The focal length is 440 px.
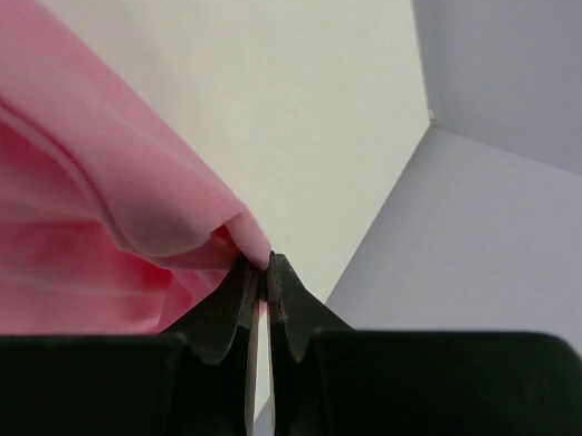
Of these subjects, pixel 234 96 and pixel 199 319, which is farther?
pixel 234 96

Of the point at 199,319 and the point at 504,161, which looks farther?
the point at 504,161

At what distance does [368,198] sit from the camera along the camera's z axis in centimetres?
53.4

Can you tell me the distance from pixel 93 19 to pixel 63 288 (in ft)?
0.411

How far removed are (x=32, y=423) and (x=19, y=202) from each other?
0.173 meters

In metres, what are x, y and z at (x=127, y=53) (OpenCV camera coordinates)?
(-0.076, -0.077, 0.198)

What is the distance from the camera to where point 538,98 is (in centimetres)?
48.6

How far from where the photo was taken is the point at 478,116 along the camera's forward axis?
57.6 cm

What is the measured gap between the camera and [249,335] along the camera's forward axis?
77 millimetres

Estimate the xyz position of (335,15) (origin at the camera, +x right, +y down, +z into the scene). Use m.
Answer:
(0.033, -0.150, 0.321)

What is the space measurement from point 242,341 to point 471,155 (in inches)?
24.10

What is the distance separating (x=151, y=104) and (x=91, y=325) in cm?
12.0

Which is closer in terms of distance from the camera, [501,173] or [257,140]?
[257,140]

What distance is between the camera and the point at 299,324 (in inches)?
3.27

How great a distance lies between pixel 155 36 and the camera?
0.675ft

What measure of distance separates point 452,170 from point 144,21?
0.516 metres

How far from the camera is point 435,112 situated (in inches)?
24.28

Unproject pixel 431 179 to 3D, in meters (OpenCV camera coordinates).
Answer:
(0.196, -0.055, 0.627)

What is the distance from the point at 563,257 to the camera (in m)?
0.550

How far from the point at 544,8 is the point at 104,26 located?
0.365m

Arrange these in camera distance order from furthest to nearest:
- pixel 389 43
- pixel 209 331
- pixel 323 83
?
pixel 389 43 > pixel 323 83 > pixel 209 331

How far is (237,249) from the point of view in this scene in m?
0.137

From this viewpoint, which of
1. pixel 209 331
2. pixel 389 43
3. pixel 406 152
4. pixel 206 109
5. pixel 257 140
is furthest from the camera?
pixel 406 152
